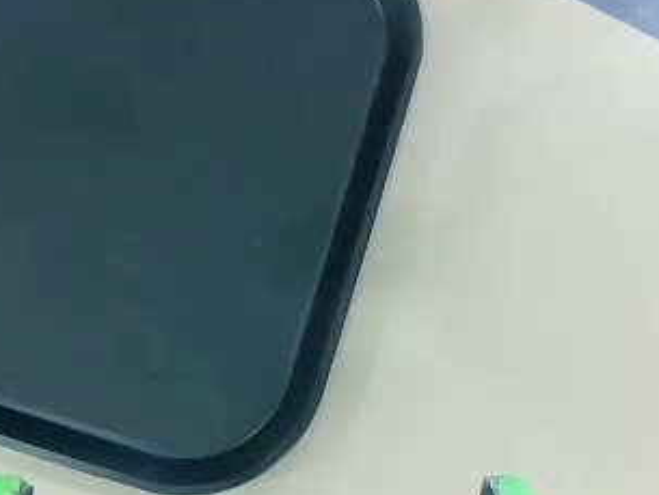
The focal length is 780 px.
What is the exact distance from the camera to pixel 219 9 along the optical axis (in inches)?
13.37

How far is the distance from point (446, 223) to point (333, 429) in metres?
0.10

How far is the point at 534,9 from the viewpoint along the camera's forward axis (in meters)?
0.36

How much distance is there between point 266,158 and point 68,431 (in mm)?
146

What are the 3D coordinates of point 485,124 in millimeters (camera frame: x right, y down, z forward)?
(72, -58, 356)

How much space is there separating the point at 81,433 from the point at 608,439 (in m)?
0.24

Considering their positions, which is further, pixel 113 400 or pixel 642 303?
pixel 642 303

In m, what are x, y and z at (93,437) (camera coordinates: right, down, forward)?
(-0.100, 0.080, 0.316)

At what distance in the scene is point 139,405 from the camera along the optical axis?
321 millimetres

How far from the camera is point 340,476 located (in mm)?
334

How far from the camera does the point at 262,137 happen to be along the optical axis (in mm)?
338

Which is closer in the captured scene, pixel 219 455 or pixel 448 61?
pixel 219 455

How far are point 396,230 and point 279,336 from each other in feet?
0.23

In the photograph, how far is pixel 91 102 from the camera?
1.077 ft

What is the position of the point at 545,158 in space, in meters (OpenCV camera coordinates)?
(0.102, -0.043, 0.359)

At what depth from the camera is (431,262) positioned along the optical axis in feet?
1.14

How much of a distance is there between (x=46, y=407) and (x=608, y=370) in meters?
0.26

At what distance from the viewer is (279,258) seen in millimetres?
335

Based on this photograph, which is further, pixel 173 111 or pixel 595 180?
pixel 595 180

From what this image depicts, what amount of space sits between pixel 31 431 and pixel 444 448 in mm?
182

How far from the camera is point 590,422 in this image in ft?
1.16
